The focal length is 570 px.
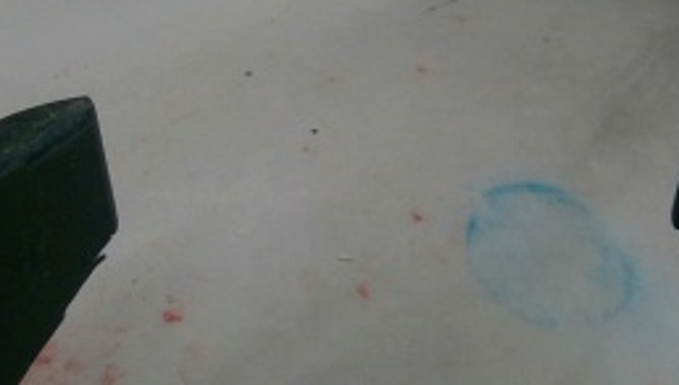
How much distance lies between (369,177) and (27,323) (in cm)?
11.4

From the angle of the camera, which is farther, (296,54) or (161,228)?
(296,54)

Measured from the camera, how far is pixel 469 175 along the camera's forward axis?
0.174m

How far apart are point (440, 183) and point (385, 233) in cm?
2.7

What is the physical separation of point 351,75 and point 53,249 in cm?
14.9

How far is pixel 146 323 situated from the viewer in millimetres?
136

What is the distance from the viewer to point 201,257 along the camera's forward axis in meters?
0.149

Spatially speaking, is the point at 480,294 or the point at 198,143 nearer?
the point at 480,294

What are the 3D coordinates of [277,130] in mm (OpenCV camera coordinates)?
(-20, -20, 184)

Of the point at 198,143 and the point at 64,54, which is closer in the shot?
the point at 198,143

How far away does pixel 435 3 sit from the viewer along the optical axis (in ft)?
0.806

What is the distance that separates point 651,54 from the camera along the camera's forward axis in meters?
0.227

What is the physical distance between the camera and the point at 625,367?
134 millimetres

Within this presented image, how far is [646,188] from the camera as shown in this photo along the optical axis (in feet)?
0.570

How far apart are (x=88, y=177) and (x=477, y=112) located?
0.475 feet

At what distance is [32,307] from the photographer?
0.227 feet

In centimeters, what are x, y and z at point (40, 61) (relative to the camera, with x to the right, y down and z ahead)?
(-10.5, -4.6, 20.1)
